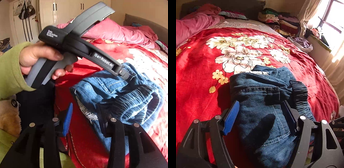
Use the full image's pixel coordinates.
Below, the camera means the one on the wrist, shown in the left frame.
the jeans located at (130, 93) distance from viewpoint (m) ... 0.128
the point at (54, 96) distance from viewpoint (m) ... 0.260
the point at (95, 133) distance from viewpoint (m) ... 0.127
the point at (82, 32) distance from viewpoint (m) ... 0.094
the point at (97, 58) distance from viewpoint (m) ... 0.094
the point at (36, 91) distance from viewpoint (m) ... 0.232
